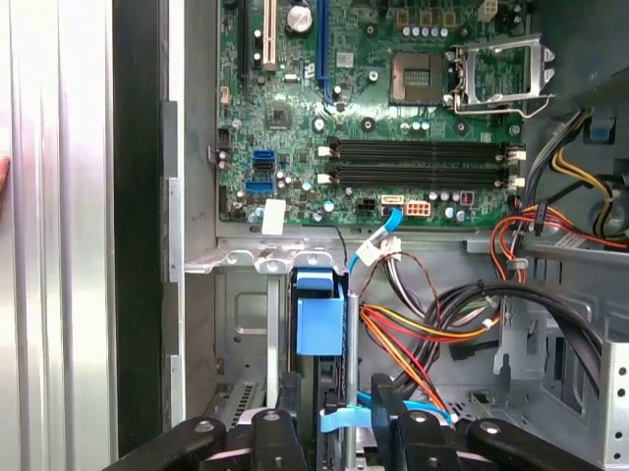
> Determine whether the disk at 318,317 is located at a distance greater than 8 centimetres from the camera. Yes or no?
Yes
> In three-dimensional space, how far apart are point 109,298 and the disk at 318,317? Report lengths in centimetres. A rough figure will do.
Close to 24 centimetres.
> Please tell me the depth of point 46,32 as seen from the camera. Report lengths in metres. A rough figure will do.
Looks like 0.32 metres.
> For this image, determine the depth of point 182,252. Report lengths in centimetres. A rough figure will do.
17 centimetres or so.
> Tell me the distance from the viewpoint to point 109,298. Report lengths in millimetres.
335 millimetres from the camera.
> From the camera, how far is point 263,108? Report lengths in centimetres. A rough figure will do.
About 31 centimetres.
